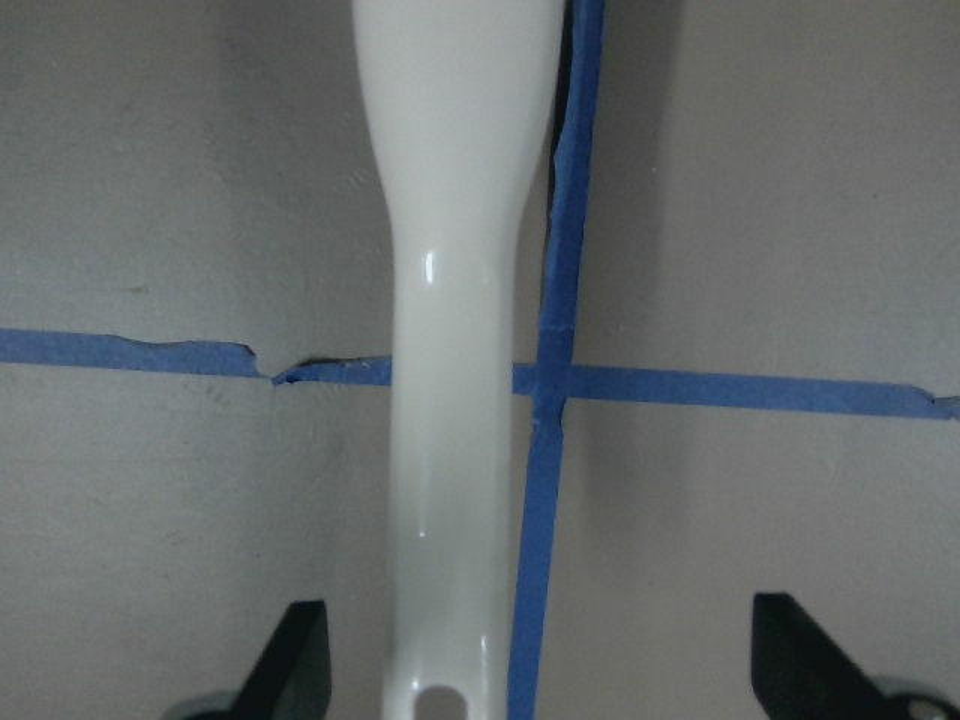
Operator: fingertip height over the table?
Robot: 2.0 in
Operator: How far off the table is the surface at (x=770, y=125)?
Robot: 0.0 in
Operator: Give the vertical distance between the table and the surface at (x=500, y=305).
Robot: 2.3 in
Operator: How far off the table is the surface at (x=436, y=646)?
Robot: 3.2 in
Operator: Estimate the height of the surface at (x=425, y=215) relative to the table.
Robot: 2.2 in
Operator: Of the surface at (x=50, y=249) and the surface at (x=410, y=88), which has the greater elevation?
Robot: the surface at (x=410, y=88)
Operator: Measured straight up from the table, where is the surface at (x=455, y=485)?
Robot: 2.8 in
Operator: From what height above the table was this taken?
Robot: 7.3 in
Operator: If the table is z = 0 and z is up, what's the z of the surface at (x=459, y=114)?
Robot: 2.2 in
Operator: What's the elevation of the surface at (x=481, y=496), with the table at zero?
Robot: 2.8 in
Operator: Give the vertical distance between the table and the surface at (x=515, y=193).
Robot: 2.1 in
